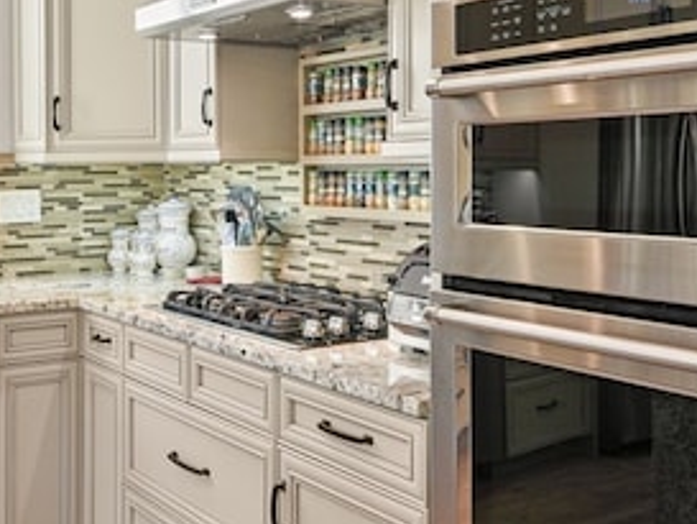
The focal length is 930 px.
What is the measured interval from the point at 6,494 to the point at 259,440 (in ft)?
3.64

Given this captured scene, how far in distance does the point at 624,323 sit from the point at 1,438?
82.0 inches

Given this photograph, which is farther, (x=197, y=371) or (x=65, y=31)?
(x=65, y=31)

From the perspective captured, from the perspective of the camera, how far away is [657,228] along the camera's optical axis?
4.36ft

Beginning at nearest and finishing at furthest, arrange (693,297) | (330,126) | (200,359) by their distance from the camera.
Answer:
1. (693,297)
2. (200,359)
3. (330,126)

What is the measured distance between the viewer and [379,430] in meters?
1.84

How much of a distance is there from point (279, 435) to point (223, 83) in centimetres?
120

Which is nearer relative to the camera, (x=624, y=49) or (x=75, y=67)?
(x=624, y=49)

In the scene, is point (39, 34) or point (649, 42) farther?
point (39, 34)

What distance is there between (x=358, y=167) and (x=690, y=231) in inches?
63.0

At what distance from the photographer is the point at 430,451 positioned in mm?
1700

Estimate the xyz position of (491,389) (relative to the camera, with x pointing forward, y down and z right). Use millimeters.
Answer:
(1585, 204, 226)

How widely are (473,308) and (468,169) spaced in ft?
0.75

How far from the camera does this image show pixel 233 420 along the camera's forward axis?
88.9 inches

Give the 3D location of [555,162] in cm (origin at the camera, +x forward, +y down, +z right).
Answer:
(146, -15, 31)

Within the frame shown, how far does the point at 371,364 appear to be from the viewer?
2.01 metres

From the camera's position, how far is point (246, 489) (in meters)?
2.24

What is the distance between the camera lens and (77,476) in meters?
2.97

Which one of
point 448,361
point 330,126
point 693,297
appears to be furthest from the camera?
point 330,126

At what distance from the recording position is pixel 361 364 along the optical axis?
78.9 inches

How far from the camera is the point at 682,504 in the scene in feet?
4.38

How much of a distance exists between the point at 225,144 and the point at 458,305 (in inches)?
55.6

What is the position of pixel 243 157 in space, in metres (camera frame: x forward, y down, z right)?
(2.89, -0.33, -0.33)
